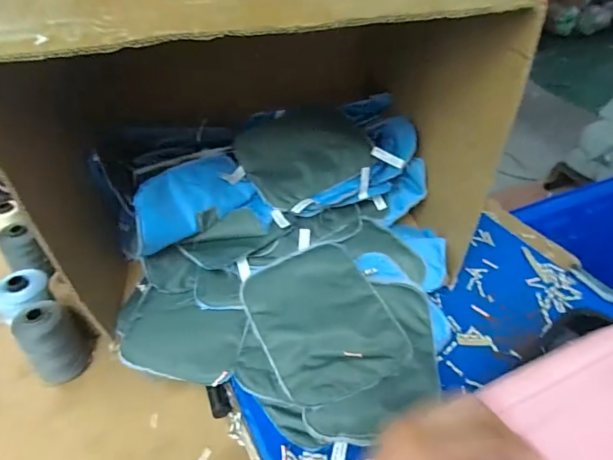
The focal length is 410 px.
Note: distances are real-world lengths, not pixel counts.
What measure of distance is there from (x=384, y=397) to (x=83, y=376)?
0.42 m

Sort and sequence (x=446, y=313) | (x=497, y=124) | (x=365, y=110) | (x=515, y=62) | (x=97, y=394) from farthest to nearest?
(x=365, y=110) → (x=446, y=313) → (x=97, y=394) → (x=497, y=124) → (x=515, y=62)

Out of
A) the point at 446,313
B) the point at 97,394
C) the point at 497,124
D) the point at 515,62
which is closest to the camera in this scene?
the point at 515,62

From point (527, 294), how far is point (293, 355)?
396mm

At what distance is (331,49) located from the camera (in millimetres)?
762

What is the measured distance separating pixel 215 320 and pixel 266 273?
0.10m

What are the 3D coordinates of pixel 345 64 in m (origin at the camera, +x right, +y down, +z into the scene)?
(0.074, -0.315, 0.775)

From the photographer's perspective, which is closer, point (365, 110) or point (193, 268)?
point (193, 268)

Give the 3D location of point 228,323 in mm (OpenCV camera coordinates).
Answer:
(-115, 137, 591)

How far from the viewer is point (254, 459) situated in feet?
1.65

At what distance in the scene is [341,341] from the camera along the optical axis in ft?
1.79

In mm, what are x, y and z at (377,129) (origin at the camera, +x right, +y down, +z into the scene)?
(132, -187, 761)

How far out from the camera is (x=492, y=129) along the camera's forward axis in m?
0.51

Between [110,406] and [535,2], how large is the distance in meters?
0.68

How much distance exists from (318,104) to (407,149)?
0.682 feet

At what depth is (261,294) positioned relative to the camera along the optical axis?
591mm

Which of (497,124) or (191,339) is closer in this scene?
(497,124)

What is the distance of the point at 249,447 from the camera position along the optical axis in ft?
1.67

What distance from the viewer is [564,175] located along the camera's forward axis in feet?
6.74

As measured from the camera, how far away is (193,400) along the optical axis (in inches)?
21.45

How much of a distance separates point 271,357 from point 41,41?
0.42m

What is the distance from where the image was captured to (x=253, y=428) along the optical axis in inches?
20.07

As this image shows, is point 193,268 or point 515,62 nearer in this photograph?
point 515,62
